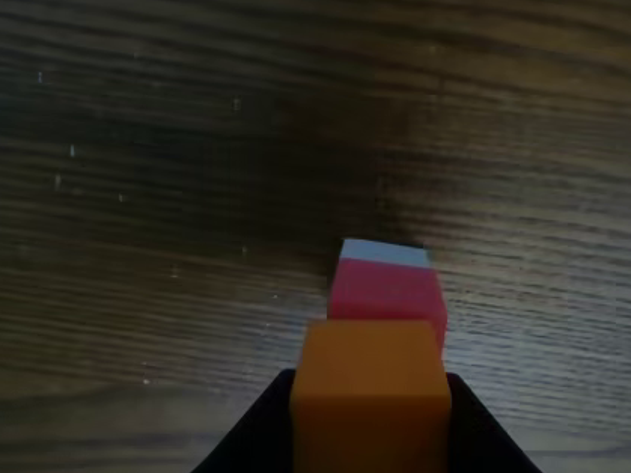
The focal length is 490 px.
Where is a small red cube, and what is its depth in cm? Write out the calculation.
Pixel: (387, 296)
Endpoints: (333, 280), (446, 312)
Span in the image = √((446 - 333)² + (312 - 280)²) = 117 px
Physical span ≈ 2.9 cm
Depth = focal length × physical span / span in the image = 490 × 2.9 / 117 = 12.1 cm
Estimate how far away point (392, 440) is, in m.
0.082
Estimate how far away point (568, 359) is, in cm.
16.1
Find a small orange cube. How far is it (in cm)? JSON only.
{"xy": [371, 387], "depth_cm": 8.3}
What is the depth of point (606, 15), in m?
0.136
